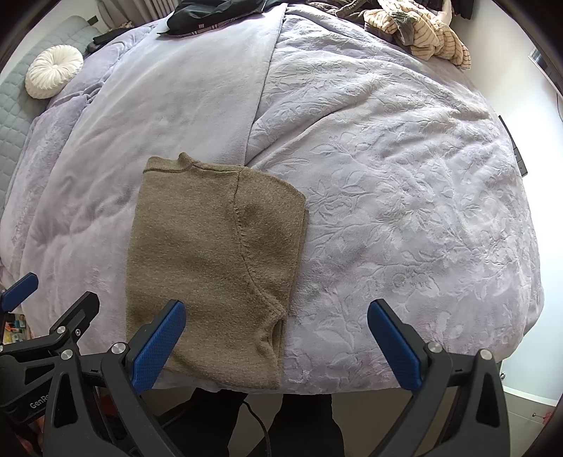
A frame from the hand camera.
Camera distance of the spot at 440,145? Answer in millimetres. Answer in a sentence.
The picture puts the spot at 440,145 at a depth of 294 mm.
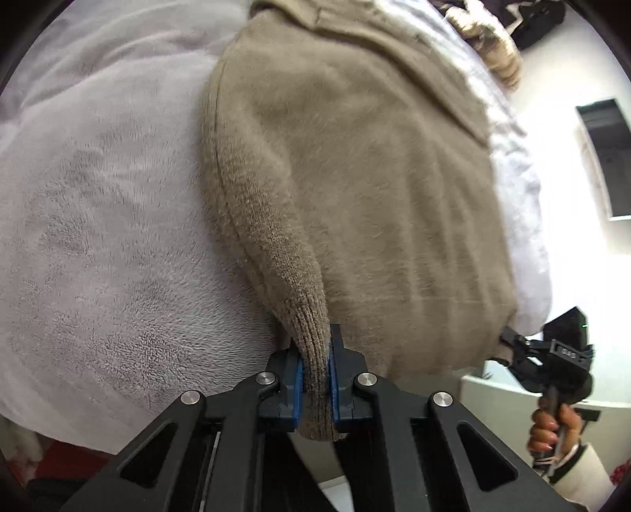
Camera distance of the spot at 454,321? Answer in millimetres. Answer in a sentence.
The picture puts the spot at 454,321 at a depth of 194 mm.
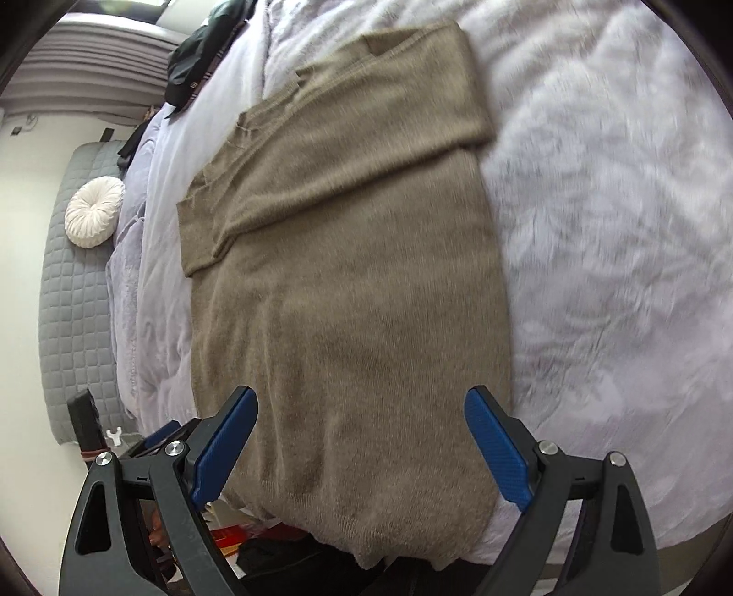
Camera distance of the spot at 469,475? Answer in millimetres. Answer in a sentence.
The picture puts the spot at 469,475 at a depth of 146 mm.
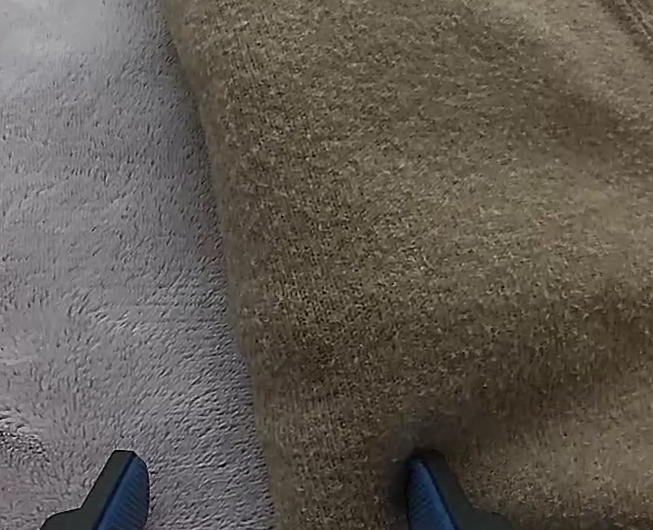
Camera distance of the spot at 467,107? Answer in millimetres. Answer in a sentence.
The picture puts the spot at 467,107 at a depth of 128 mm.
